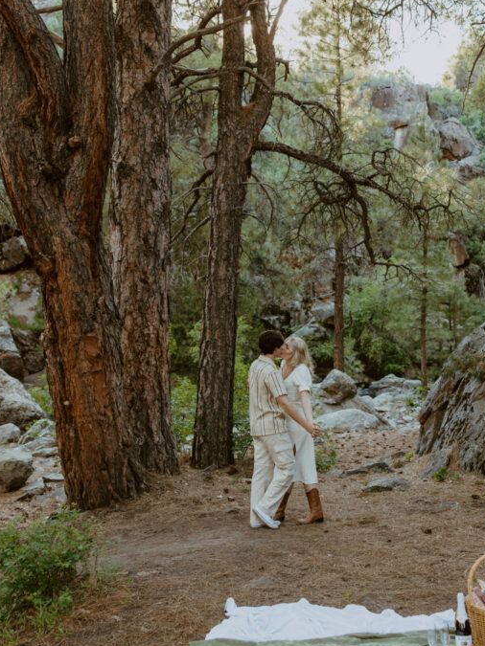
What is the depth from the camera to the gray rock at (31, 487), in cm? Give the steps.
Edges: (17, 497), (46, 487)
True span parallel to the image plane ≈ 34.1 cm
Span in the image = √((46 - 17)² + (497 - 487)²) = 31 px
Focal length ≈ 800 px
Depth = focal length × true span / span in the image = 800 × 34.1 / 31 = 880.0 cm
